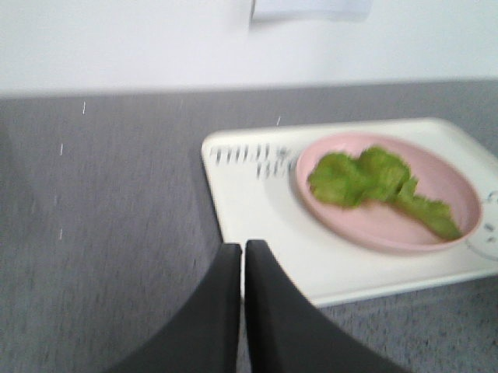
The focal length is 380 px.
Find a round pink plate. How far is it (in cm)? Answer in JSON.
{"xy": [374, 225], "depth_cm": 39.9}
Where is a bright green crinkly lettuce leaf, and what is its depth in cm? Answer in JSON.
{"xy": [343, 180], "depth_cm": 43.4}
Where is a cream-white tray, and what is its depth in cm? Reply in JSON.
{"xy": [247, 162], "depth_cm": 48.3}
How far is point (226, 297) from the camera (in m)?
0.084
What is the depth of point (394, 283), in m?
0.347
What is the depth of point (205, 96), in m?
0.628
